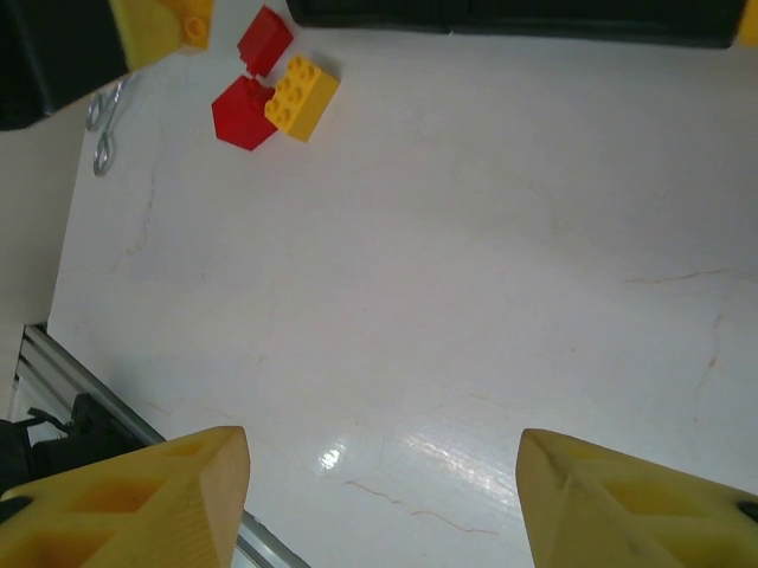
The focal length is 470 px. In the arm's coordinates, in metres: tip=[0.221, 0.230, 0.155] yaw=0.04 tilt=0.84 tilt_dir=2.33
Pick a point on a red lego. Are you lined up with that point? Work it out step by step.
Red lego: at (267, 38)
Going straight down, the gripper lands at: (569, 393)
Error right in the picture ≈ -0.195 m
Error up in the picture ≈ 0.245 m
Picture right, in the arm's axes = (cos(yaw), sin(yaw)) = (cos(0.04), sin(0.04)) = (0.999, 0.040)
Picture up, in the arm's axes = (-sin(yaw), cos(yaw)) = (-0.040, 0.999)
Move = error right × picture right + error up × picture up = -0.195 × (0.999, 0.040) + 0.245 × (-0.040, 0.999) = (-0.205, 0.237) m
New position = tip + move = (0.221, 0.230) + (-0.205, 0.237) = (0.016, 0.467) m
Length of the move = √((-0.205)² + 0.237²) = 0.313 m
Lined up (within 0.02 m)? 0.313 ≥ 0.02, so no
